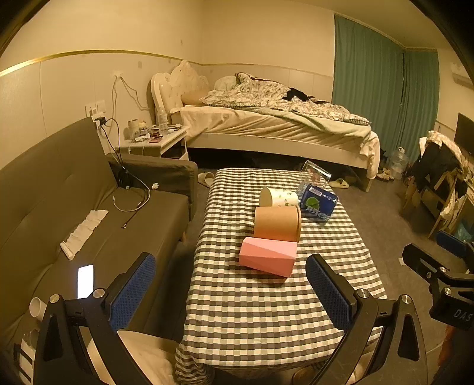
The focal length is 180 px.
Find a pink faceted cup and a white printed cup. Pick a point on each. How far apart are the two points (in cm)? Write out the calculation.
Pink faceted cup: pixel (268, 257), depth ≈ 28.7 cm
White printed cup: pixel (278, 197), depth ≈ 40.8 cm
Offset in the image plane ≈ 11.2 cm
Depth offset = 40.8 - 28.7 = 12.1 cm
Distance = sqrt(offset in the image plane^2 + depth offset^2) = sqrt(11.2^2 + 12.1^2) = 16.5 cm
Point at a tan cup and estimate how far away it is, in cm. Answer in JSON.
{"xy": [277, 223], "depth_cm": 32.9}
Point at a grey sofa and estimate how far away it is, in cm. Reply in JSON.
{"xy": [74, 207], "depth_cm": 62.9}
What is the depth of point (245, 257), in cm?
30.4
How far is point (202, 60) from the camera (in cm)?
220.7
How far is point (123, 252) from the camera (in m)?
0.575
